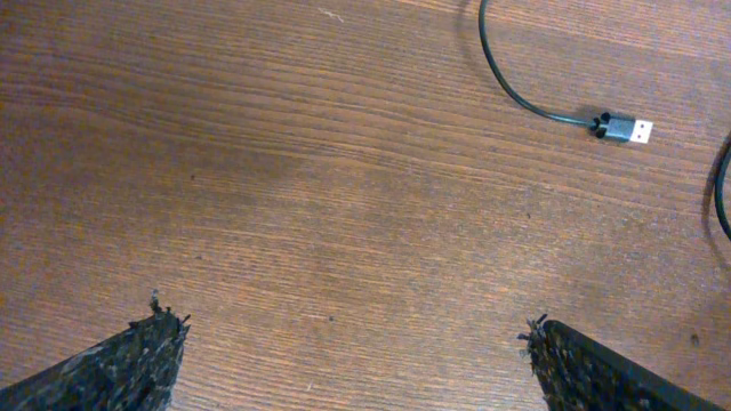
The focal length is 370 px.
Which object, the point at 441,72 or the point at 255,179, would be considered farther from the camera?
the point at 441,72

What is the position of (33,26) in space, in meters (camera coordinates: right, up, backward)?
(-0.186, 0.100, -0.205)

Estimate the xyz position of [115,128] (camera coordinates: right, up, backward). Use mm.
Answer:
(-134, 42, -197)

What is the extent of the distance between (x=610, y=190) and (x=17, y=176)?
0.319m

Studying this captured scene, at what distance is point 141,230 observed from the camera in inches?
7.37

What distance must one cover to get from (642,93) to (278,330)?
0.829 feet

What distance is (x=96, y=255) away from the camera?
0.602ft

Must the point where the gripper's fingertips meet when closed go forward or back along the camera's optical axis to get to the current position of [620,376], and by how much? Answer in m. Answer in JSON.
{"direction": "back", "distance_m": 0.027}

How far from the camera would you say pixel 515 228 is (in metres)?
0.201

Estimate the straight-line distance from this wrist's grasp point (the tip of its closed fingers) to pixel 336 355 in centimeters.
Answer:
9.7

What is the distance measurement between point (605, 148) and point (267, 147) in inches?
7.63

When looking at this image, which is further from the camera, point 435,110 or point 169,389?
point 435,110

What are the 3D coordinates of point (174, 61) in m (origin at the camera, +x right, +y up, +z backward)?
(-0.108, 0.082, -0.207)

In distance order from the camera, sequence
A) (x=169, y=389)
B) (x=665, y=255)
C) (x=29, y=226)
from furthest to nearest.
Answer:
1. (x=665, y=255)
2. (x=29, y=226)
3. (x=169, y=389)

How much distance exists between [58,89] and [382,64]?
0.584ft

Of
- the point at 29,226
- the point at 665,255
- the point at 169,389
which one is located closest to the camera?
the point at 169,389

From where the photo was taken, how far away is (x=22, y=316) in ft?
0.576

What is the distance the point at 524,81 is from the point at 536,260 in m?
0.106

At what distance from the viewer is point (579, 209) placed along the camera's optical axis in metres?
0.206

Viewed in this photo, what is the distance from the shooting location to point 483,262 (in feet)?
0.645

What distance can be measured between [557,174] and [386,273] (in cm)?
11.3

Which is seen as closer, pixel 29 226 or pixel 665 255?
pixel 29 226

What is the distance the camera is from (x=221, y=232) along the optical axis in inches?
7.48

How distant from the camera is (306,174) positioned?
0.654ft

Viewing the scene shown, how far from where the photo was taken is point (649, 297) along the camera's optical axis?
0.654 ft

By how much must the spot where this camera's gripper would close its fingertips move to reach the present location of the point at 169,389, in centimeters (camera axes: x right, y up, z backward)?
(-4.7, -1.1, 0.6)

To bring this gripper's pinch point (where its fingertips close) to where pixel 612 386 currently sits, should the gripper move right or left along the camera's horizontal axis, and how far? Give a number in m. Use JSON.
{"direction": "right", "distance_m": 0.048}
